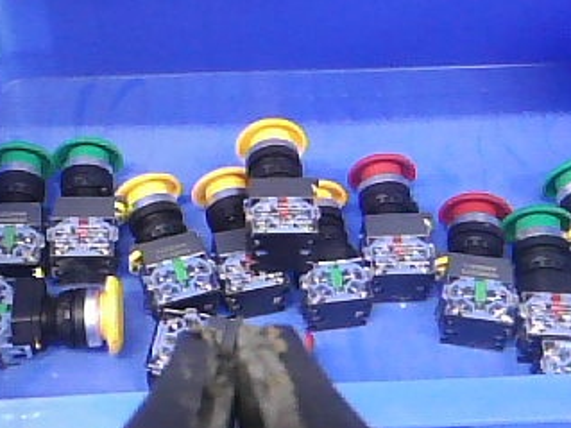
### What's the depth to point (351,391)?
10.4 inches

### How far is point (129,205) from me, looking through this camera?
18.4 inches

### Checking: how far is point (321,179) from my camera right now?
18.8 inches

### What's the length of the vector from point (321,179) to point (289,171)?
1.1 inches

### Would you say point (289,171) sits under 8 inches away from the camera?
No

### For this image, determine the depth of point (124,160).
20.3 inches

### What's the distance from my viewpoint to point (530,212)?
18.6 inches

